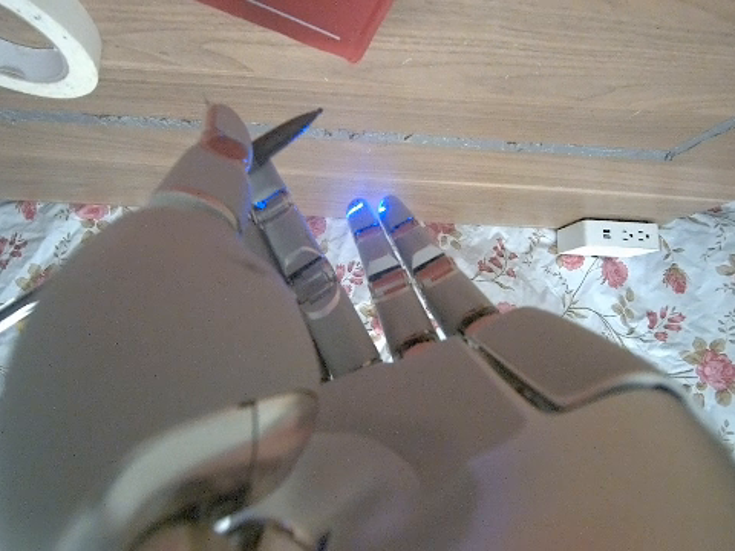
(1) How far away from the viewer does the surface at (671, 274) sit?
Solution: 635 millimeters from the camera.
(2) How far away from the viewer does the surface at (5, 95) sit?
Solution: 300 millimeters from the camera.
(3) How far away from the viewer does the surface at (585, 198) sit?
Solution: 513 millimeters from the camera.
(4) How far away from the viewer does the surface at (382, 265) sit?
Solution: 141 millimeters from the camera.
(5) How far away from the viewer does the surface at (46, 195) sit?
Solution: 526 millimeters from the camera.
(6) How far away from the viewer does the surface at (193, 371) sit?
Solution: 43 millimeters from the camera.
